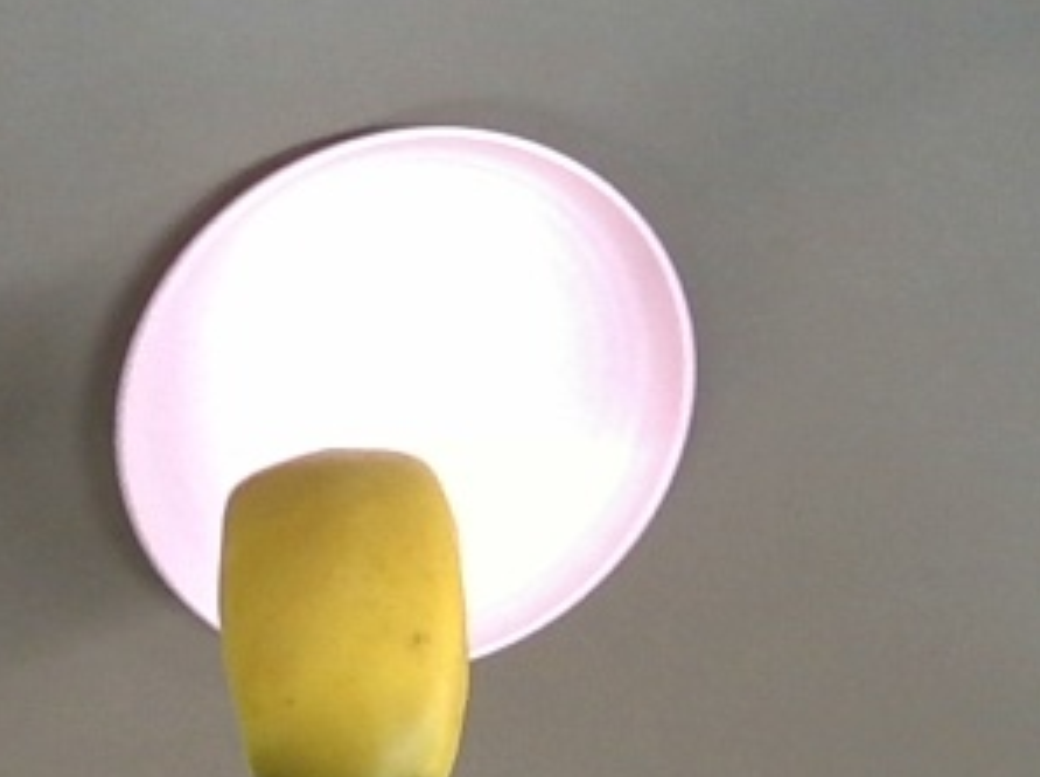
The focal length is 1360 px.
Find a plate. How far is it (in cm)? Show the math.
Pixel: (435, 292)
Opposite edges: (126, 353), (687, 413)
Span in pixels = √((687 − 126)² + (413 − 353)²) = 564 px
True span ≈ 19.3 cm
Distance from the camera = focal length × true span / span in pixels = 1360 × 19.3 / 564 = 46.5 cm
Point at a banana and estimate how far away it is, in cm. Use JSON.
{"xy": [341, 565], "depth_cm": 16.4}
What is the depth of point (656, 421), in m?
0.477
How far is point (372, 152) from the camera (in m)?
0.419
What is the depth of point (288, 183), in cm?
41.4
